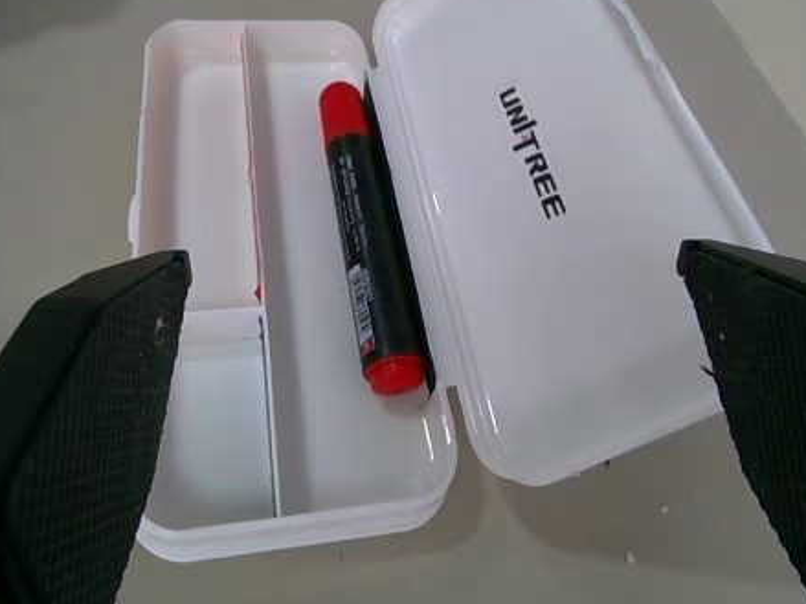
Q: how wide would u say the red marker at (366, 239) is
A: 19 mm
